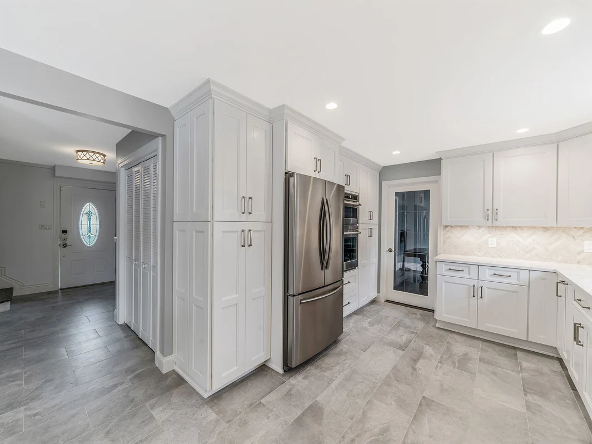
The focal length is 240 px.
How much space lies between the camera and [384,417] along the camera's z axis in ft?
6.10

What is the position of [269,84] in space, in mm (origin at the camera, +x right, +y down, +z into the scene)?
(-219, -1103, 1958)

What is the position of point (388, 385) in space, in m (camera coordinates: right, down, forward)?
(0.82, 1.46, 2.22)

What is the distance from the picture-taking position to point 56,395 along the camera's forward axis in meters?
1.99

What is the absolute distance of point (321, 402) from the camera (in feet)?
6.54

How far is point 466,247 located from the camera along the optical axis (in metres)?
3.81

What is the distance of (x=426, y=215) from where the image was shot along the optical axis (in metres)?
4.23

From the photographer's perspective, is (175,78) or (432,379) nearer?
(175,78)

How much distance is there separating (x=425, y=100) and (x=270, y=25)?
1555 millimetres

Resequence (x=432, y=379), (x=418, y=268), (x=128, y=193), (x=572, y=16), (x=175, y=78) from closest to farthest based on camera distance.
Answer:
(x=572, y=16) → (x=175, y=78) → (x=432, y=379) → (x=128, y=193) → (x=418, y=268)

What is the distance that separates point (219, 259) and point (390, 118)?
7.33 ft

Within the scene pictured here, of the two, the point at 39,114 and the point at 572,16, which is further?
the point at 39,114

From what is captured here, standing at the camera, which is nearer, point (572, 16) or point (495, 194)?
point (572, 16)

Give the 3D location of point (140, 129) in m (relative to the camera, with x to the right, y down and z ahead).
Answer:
(-1.43, -0.85, 2.21)

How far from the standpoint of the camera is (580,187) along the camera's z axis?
2817 mm

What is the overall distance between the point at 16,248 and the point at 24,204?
0.86 meters

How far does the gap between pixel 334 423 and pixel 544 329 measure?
2.67 m

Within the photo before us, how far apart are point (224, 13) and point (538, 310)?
4.04m

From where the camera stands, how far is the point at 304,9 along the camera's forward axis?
1.26 metres

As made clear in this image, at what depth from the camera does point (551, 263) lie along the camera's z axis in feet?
10.1

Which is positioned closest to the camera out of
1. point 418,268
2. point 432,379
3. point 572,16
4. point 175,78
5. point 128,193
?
point 572,16

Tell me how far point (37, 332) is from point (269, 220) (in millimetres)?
3466

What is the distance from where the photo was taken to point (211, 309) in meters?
1.95
